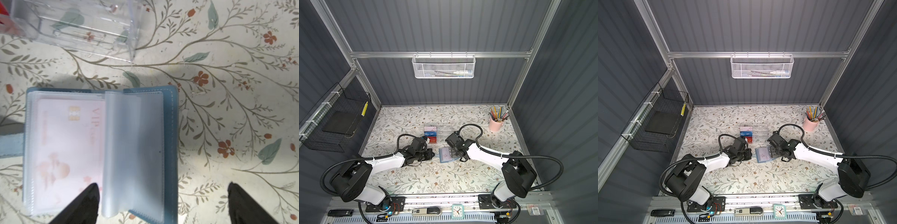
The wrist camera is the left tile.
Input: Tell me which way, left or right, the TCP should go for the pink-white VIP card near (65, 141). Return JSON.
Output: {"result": "left"}
